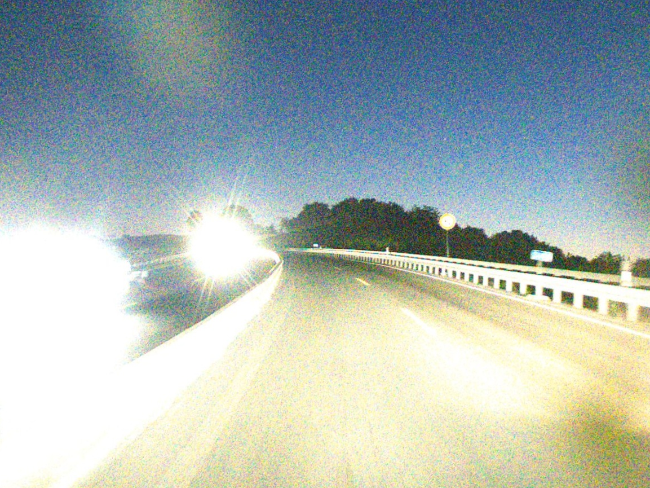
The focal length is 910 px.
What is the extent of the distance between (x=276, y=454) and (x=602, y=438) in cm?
260

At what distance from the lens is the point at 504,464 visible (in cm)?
634

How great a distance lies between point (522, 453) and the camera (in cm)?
663

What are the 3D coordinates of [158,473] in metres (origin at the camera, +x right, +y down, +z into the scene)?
(-1.11, 1.46, 6.13)

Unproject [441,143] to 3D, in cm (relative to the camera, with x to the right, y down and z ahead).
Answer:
(577, -473, 4479)

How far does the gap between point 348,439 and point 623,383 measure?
168 inches

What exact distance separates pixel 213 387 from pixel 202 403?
3.20ft

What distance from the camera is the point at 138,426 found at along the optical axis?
23.5ft

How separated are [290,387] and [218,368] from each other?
1718 millimetres

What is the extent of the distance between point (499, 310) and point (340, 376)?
10931mm

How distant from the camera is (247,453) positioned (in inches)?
261

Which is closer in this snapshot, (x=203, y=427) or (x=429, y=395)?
(x=203, y=427)

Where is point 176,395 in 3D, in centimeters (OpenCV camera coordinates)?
(-144, 140, 895)

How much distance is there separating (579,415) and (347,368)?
11.7 ft

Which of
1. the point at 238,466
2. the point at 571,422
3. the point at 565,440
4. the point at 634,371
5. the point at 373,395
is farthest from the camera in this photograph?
the point at 634,371

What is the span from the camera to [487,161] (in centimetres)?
4449

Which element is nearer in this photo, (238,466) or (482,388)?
(238,466)

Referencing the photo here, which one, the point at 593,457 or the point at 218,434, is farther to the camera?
the point at 218,434

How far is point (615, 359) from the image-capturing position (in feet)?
39.5

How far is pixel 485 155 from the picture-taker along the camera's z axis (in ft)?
146

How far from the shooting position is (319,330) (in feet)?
51.8

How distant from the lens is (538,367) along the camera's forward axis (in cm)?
1125

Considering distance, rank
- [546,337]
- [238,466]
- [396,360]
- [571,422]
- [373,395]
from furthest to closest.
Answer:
[546,337] > [396,360] > [373,395] > [571,422] > [238,466]
